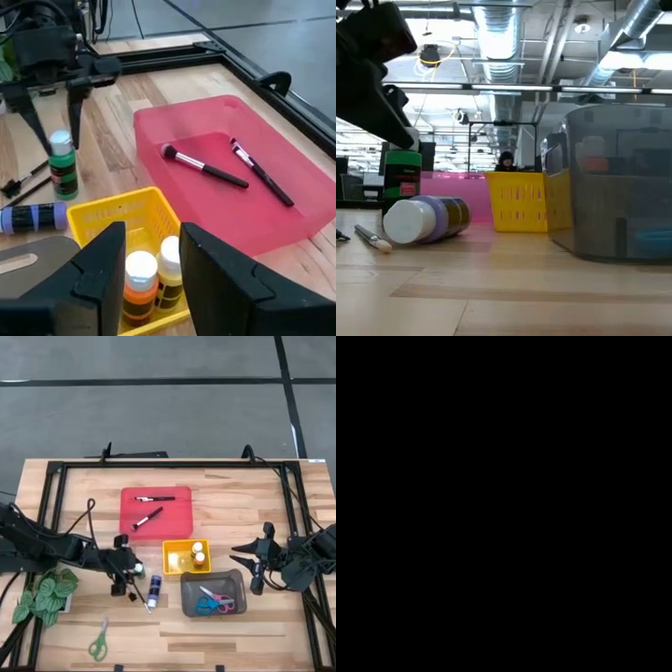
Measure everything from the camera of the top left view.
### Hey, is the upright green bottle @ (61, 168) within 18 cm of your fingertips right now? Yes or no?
no

